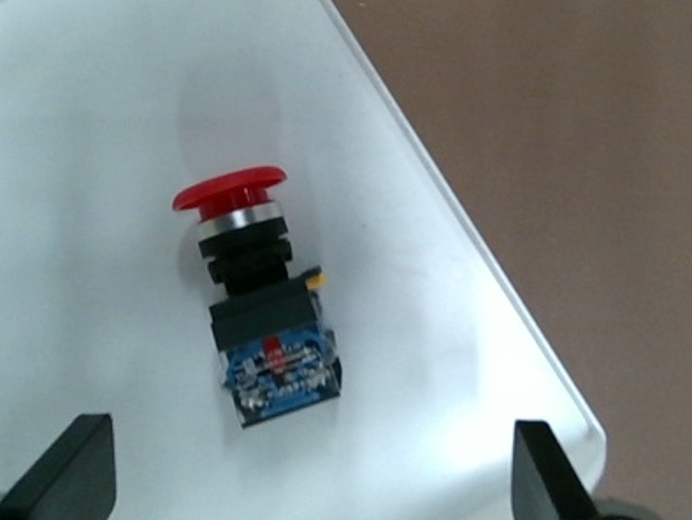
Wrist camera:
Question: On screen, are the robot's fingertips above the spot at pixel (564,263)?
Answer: no

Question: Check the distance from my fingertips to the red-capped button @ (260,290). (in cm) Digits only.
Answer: 6.4

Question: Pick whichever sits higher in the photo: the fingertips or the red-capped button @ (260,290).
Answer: the red-capped button @ (260,290)

